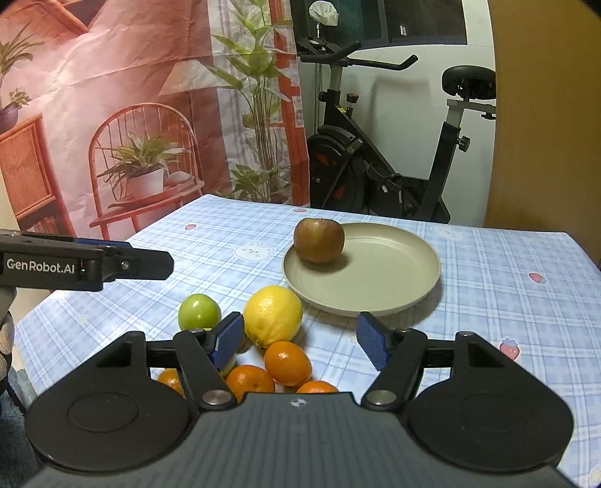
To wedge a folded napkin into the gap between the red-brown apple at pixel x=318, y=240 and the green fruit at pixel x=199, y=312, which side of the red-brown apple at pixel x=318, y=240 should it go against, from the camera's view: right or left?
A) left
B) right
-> A
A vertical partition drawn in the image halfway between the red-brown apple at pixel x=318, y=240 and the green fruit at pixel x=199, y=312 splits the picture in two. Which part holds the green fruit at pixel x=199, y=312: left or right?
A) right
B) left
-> B
